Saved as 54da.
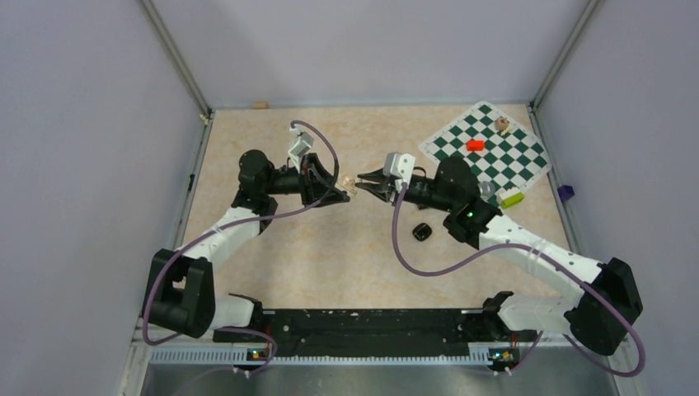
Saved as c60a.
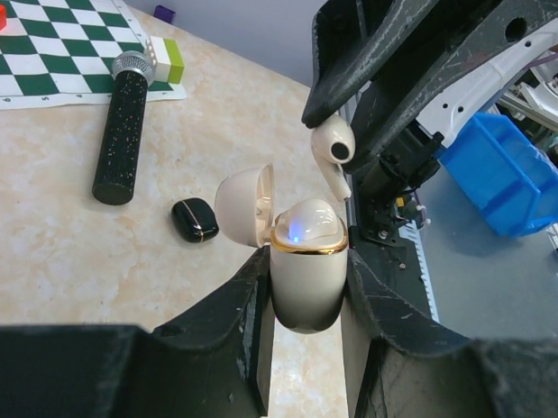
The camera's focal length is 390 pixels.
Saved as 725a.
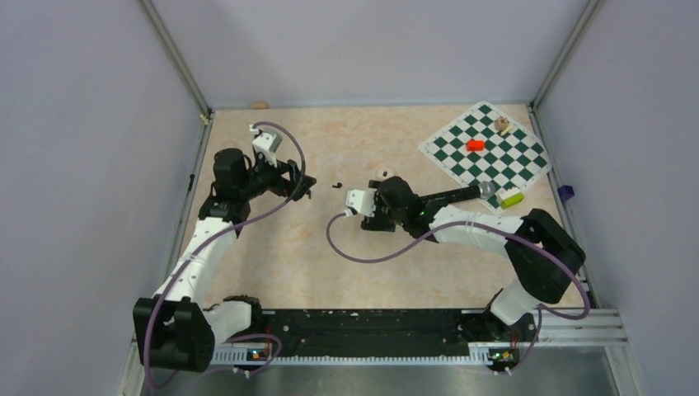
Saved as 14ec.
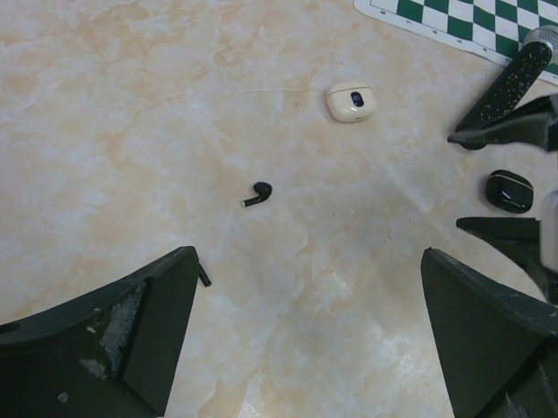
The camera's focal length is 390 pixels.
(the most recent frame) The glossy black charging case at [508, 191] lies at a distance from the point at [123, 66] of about 42 cm.
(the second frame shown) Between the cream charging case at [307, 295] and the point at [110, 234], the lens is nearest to the cream charging case at [307, 295].
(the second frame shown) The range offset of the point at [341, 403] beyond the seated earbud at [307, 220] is 28 cm.
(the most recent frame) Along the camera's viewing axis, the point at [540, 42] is 47 cm out.
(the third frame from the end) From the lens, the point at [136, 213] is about 43 cm away.
